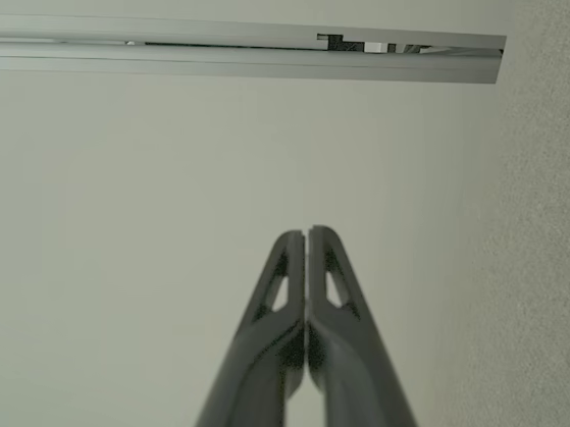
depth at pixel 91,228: 33.2 in
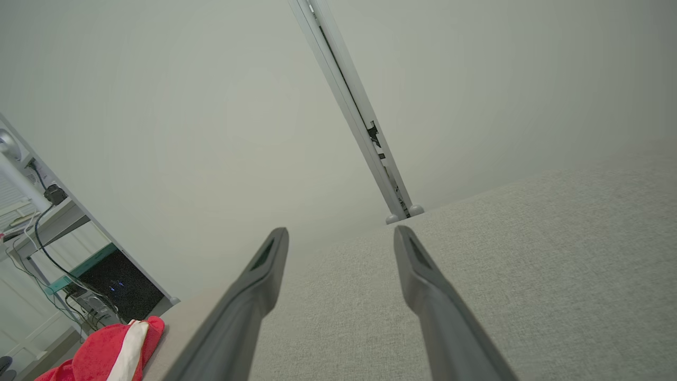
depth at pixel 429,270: 3.3 in
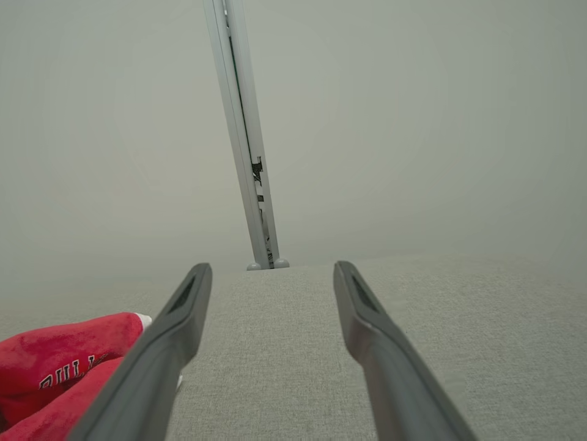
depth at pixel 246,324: 12.7 in
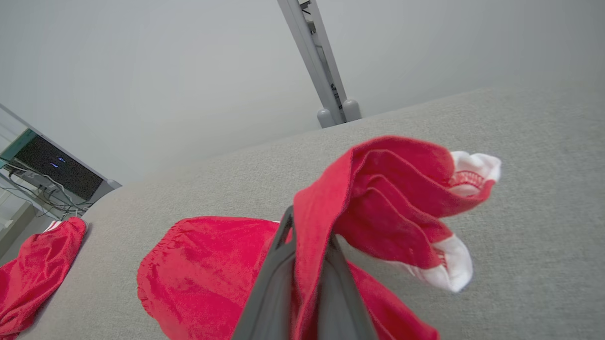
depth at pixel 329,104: 25.7 in
